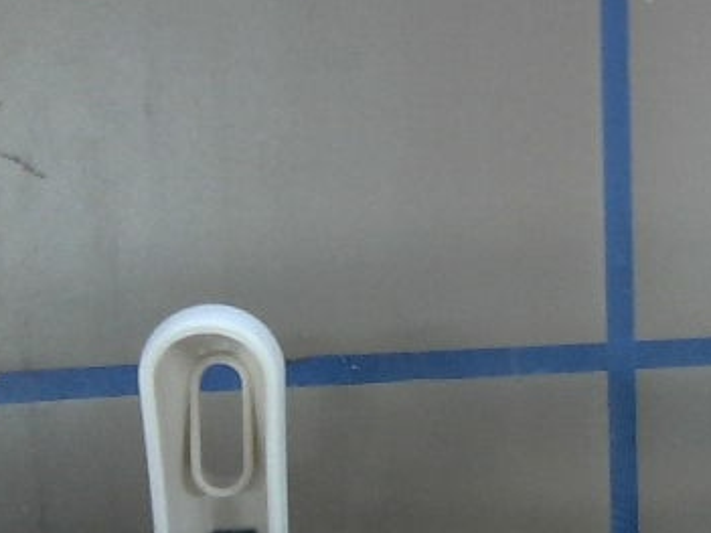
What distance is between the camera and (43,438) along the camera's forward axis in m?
0.296

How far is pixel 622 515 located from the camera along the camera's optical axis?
0.973 ft

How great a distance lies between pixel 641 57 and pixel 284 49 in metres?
0.114

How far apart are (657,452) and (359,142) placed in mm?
140

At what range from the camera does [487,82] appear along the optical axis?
0.300m

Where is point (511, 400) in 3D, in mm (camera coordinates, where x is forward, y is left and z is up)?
(298, -50, -43)

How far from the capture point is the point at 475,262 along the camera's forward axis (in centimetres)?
29.9

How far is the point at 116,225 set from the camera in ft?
0.978

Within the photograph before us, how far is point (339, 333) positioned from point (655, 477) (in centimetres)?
11.4

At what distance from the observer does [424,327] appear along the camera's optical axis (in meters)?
0.298

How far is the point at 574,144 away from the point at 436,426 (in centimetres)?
10.1

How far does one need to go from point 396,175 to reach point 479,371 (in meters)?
0.068

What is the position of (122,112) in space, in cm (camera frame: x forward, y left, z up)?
(29.9, 7.0, 4.6)

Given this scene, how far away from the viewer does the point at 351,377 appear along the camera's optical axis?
0.298 m

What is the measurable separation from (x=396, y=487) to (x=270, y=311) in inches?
2.70

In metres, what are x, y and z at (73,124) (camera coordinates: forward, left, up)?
(0.299, 0.084, 0.042)

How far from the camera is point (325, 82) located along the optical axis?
0.300m

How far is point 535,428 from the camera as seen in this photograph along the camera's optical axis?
11.71 inches
